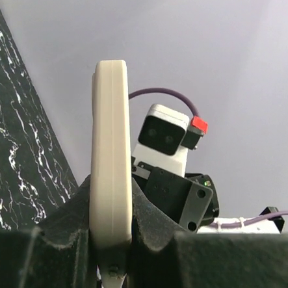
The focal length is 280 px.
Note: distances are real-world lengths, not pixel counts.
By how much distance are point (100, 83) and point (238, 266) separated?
0.084 m

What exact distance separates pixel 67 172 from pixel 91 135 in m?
0.128

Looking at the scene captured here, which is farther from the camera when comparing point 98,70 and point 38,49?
point 38,49

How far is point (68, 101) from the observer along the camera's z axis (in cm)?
78.8

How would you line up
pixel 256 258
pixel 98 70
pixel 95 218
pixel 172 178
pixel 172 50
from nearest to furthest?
pixel 256 258
pixel 95 218
pixel 98 70
pixel 172 178
pixel 172 50

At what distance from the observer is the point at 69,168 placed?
2.508ft

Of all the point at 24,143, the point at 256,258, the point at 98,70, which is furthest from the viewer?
the point at 24,143

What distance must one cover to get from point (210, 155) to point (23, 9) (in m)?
0.664

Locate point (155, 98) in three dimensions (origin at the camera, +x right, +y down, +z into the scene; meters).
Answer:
(0.030, -0.124, 0.766)

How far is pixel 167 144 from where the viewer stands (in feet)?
0.932

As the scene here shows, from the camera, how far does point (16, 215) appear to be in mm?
471

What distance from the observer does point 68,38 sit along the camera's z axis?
76.8cm

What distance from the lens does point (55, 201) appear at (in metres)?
0.619

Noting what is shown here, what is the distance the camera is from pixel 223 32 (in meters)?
0.734

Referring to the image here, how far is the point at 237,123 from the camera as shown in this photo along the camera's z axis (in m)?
0.754

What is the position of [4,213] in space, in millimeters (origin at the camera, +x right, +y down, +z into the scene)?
(-232, 116, 445)

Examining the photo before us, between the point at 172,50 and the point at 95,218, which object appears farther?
the point at 172,50

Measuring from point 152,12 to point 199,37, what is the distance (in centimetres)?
13.7

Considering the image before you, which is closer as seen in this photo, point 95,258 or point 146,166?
point 95,258

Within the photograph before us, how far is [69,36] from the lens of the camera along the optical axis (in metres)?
0.767

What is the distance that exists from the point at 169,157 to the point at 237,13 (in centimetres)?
59.0

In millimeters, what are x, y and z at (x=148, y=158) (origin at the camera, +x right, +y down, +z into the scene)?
(4, 15, 289)

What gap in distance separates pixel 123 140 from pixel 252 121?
2.357 ft
